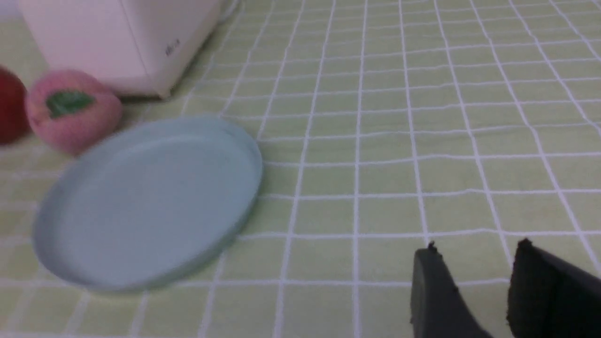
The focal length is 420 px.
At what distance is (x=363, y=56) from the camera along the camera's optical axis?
0.497 meters

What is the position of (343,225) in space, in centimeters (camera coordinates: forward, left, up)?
(30.6, -2.4, -3.5)

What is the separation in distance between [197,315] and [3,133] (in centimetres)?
33.1

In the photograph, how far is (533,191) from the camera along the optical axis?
29.8cm

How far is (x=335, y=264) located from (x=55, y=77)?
0.310 meters

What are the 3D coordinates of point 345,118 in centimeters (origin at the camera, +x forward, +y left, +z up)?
(40.7, -3.4, 5.6)

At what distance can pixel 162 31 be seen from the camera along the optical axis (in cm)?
43.8

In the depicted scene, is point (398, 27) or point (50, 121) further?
point (398, 27)

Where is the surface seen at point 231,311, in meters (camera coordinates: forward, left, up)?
(0.269, 0.049, -0.085)

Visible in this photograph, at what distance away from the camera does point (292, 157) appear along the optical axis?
374 mm

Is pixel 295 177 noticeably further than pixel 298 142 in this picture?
No

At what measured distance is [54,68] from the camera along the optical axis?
450 millimetres

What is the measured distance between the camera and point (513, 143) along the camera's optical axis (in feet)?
1.114

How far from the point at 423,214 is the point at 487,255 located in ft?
0.167

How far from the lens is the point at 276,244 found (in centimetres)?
30.3

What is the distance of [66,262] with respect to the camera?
0.318m

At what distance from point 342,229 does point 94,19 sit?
312 mm

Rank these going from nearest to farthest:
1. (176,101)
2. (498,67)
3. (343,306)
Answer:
(343,306) < (498,67) < (176,101)

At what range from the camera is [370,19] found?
1.881 ft

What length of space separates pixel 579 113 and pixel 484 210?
5.69 inches

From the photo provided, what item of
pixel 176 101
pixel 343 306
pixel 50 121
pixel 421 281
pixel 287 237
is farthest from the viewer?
pixel 176 101

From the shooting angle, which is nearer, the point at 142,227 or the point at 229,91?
the point at 142,227

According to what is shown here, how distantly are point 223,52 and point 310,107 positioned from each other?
0.644 ft
